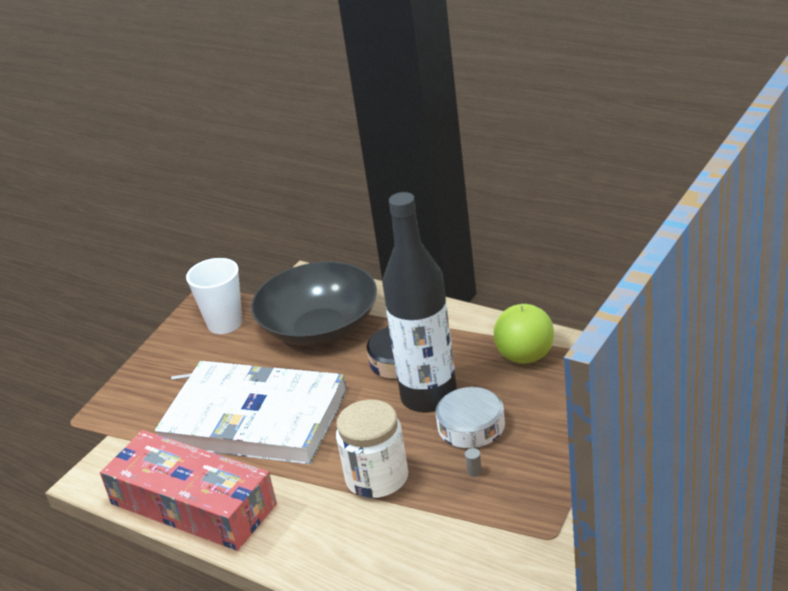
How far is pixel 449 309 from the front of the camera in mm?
1730

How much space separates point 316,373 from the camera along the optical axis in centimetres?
159.9

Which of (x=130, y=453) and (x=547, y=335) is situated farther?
(x=547, y=335)

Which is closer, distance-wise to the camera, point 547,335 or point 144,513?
point 144,513

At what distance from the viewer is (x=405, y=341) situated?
1485 mm

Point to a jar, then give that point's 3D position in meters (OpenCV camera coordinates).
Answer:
(372, 448), at (-0.025, 0.178, 1.384)

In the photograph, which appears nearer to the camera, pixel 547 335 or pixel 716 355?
pixel 716 355

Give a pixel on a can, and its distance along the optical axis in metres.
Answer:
(470,418), 1.476 metres

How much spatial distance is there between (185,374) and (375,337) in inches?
10.80

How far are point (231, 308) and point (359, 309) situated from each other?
18.5 cm

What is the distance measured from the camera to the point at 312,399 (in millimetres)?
1555

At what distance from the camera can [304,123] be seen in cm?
431.1

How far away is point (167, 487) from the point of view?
1.41 m

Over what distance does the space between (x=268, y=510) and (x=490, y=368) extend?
1.209 ft

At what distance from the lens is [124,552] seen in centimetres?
266.5

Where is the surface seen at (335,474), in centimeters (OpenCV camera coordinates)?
(-7.3, 22.2, 147.4)

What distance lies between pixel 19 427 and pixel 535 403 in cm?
193.5

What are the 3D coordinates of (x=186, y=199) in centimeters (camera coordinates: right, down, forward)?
(-68.8, -31.7, 395.6)

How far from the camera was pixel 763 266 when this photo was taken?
50.08 inches
